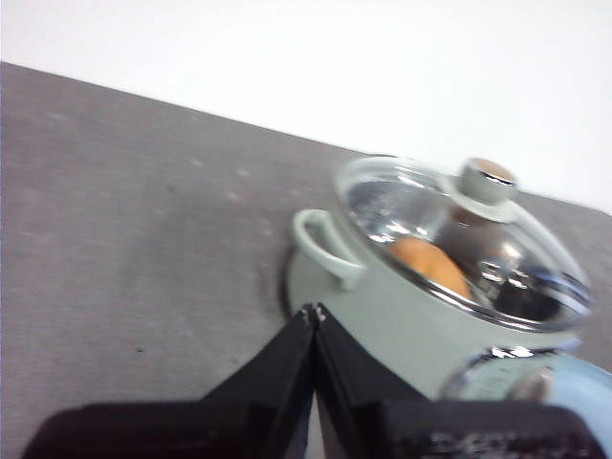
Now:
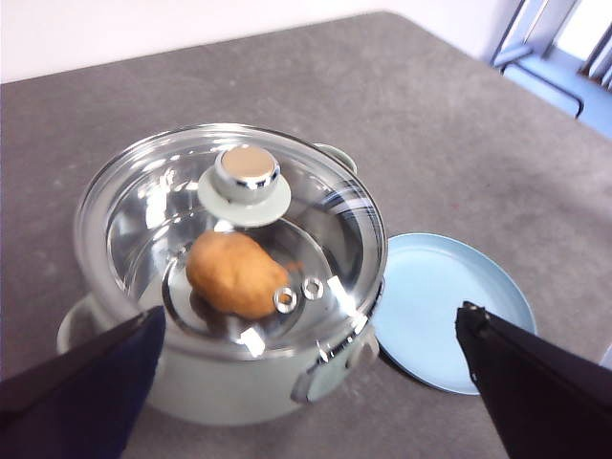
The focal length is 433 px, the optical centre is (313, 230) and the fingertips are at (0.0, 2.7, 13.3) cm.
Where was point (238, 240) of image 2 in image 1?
[438, 250]
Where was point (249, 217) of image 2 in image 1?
[474, 208]
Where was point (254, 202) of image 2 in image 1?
[483, 201]
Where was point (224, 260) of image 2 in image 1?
[424, 254]
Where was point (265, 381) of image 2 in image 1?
[435, 334]
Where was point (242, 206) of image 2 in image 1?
[473, 200]
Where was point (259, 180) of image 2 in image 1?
[501, 181]
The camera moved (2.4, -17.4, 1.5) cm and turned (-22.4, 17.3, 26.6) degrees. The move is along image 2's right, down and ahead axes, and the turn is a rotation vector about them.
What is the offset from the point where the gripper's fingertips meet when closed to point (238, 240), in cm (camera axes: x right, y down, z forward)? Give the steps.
Same point in image 1: (438, 250)
Lens distortion: small
Without the rotation = (438, 250) rotated by (22.4, -17.3, -26.6) degrees = (266, 51)
Shift in y = 51 - 240 = -189 px
Pixels from centre = 51 - 230 = -179 px
Depth = (focal length * move down - pixels from centre * move ahead) / shift = (433 * (-17.4) - (-179) * 1.5) / (-189) = (-7534.2 - (-268.5)) / (-189) = -7265.7 / (-189) = 38.4 cm
Right of the camera = (x - centre x) * depth / focal length = (238 - 313) * 38.4 / 433 = -6.7 cm
Down from the camera = (y - centre y) * depth / focal length = (240 - 230) * 38.4 / 433 = 0.9 cm
Offset = (right, down, depth) - fingertips = (-6.7, 0.9, 38.4) - (0.0, 2.7, 13.3) = (-6.7, -1.8, 25.1) cm
Between the fingers? no
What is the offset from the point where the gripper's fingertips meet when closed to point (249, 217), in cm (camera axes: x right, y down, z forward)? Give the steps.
Same point in image 1: (474, 208)
Lens distortion: small
Without the rotation = (474, 208) rotated by (22.4, -17.3, -26.6) degrees = (281, -10)
Shift in y = -10 - 217 = -227 px
Pixels from centre = -10 - 230 = -240 px
Depth = (focal length * move down - pixels from centre * move ahead) / shift = (433 * (-17.4) - (-240) * 1.5) / (-227) = (-7534.2 - (-360)) / (-227) = -7174.2 / (-227) = 31.6 cm
Right of the camera = (x - centre x) * depth / focal length = (249 - 313) * 31.6 / 433 = -4.7 cm
Down from the camera = (y - centre y) * depth / focal length = (217 - 230) * 31.6 / 433 = -0.9 cm
Offset = (right, down, depth) - fingertips = (-4.7, -0.9, 31.6) - (0.0, 2.7, 13.3) = (-4.7, -3.6, 18.3) cm
Between the fingers? no
